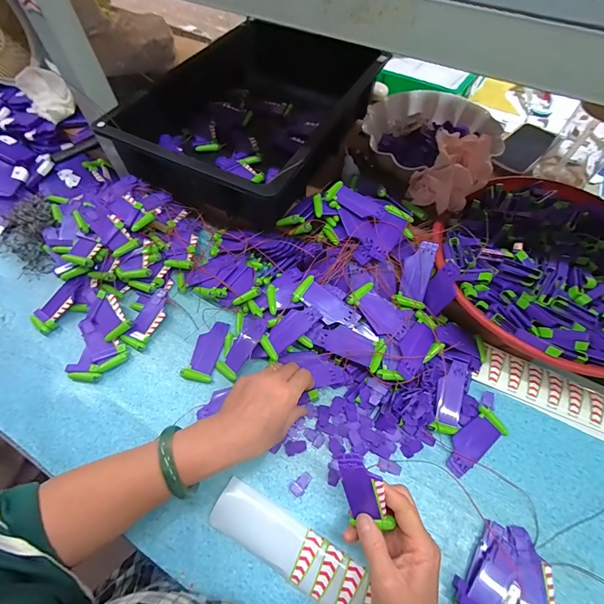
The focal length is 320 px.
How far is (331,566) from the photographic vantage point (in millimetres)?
333

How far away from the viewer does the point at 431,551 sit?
0.911 ft

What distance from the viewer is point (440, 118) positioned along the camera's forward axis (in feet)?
1.976

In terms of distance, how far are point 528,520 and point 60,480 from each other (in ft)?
1.617

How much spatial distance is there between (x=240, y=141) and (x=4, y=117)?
450 mm

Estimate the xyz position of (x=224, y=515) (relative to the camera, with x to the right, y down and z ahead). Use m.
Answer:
(-0.086, 0.238, 0.361)

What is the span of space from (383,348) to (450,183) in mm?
237

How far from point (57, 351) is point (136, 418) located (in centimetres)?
16.5

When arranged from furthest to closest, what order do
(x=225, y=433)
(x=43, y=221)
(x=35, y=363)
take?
(x=43, y=221)
(x=35, y=363)
(x=225, y=433)

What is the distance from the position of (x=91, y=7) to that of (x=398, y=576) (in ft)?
3.020

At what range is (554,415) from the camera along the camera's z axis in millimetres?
410

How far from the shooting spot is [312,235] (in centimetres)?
47.8

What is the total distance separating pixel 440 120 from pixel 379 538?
661 mm

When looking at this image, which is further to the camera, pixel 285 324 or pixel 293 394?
pixel 285 324

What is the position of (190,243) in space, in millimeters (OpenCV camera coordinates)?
(-180, -95, 524)

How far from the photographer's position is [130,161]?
53.3cm

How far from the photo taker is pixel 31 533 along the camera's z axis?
0.274 m

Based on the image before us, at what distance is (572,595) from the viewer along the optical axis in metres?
0.326

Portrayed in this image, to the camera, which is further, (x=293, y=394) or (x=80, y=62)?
(x=80, y=62)

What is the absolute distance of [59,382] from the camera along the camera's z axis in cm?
43.5

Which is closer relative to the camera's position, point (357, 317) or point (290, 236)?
point (357, 317)

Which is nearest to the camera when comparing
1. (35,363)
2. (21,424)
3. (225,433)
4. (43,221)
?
(225,433)

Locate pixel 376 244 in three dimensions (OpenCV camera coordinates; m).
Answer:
(0.100, -0.077, 0.433)
